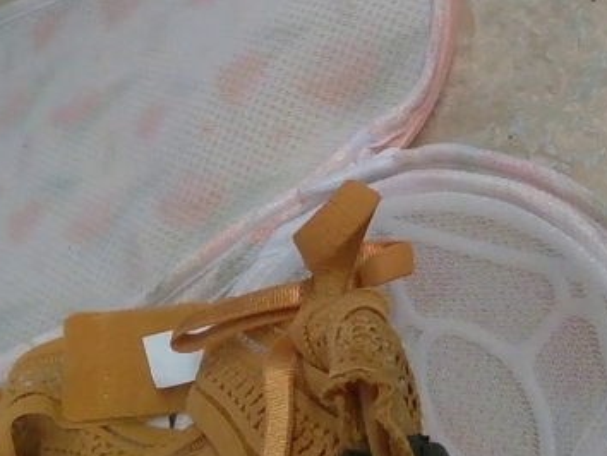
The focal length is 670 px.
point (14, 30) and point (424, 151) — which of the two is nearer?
point (424, 151)

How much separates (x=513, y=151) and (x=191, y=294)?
0.117m

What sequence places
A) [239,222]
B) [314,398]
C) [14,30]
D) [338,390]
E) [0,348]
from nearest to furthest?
1. [338,390]
2. [314,398]
3. [239,222]
4. [0,348]
5. [14,30]

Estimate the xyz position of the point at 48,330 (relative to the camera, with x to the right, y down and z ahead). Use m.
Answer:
(-0.098, 0.040, 0.274)

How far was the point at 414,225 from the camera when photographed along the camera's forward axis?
0.197 metres

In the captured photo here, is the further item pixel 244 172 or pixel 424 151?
pixel 244 172

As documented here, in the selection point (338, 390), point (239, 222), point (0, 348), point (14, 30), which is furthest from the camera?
point (14, 30)

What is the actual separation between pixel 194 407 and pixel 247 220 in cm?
7.8

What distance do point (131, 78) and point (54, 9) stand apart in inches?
2.80

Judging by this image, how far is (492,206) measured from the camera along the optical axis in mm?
179

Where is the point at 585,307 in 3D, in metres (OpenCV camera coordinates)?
(0.071, 0.020, 0.162)

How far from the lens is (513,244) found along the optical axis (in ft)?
0.584

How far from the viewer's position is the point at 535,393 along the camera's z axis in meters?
0.177

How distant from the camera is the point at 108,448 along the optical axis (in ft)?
0.619

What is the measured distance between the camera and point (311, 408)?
0.125 m

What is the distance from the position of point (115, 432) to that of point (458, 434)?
0.314 ft

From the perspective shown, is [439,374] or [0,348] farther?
[0,348]

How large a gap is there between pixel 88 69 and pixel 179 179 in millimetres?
90

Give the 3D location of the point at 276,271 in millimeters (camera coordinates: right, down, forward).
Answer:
(-8, 14, 215)

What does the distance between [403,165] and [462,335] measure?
0.178ft

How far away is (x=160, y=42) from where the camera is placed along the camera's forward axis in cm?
30.7

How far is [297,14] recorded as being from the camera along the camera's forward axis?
273mm

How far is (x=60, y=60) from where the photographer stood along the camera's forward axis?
1.100 ft
